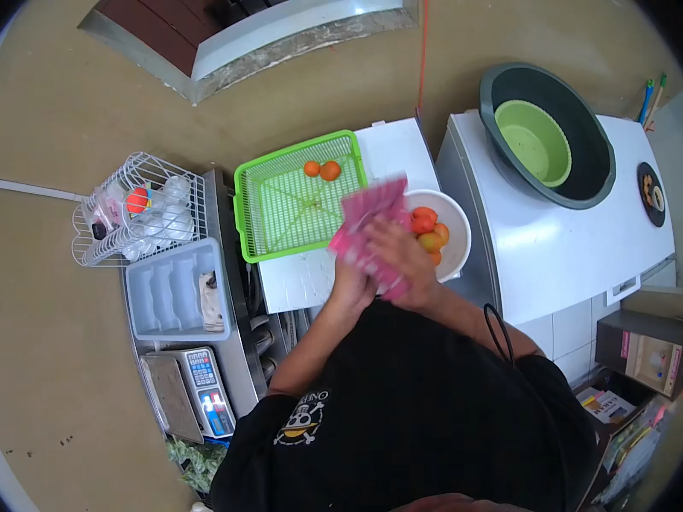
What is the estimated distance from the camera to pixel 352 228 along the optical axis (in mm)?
309

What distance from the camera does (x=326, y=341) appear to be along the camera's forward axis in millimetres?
372

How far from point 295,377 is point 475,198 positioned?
59.4 cm

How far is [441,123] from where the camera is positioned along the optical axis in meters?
0.72

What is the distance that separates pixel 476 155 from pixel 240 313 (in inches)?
31.50

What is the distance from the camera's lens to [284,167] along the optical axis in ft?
2.31

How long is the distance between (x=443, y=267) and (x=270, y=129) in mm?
585

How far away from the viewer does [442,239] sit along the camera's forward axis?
562mm

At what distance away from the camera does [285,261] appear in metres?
0.69

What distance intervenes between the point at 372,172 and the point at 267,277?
1.326ft

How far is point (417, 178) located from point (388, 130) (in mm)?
158

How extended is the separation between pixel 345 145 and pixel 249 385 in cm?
75.6

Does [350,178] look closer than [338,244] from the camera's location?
No

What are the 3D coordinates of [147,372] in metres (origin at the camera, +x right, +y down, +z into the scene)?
(-0.674, 0.405, 0.658)

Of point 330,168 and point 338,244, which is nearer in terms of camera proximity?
point 338,244

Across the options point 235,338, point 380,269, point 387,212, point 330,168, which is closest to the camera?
point 380,269

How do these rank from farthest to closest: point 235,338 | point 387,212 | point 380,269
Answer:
point 235,338 → point 387,212 → point 380,269

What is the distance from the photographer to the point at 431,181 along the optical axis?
620 millimetres

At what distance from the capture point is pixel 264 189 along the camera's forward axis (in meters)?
0.72

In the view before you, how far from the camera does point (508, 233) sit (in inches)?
21.01

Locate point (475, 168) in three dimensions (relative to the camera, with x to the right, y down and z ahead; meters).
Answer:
(0.337, -0.221, 0.569)

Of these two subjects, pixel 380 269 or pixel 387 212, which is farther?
pixel 387 212

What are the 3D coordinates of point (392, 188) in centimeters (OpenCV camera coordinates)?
(6.3, -8.3, 31.1)
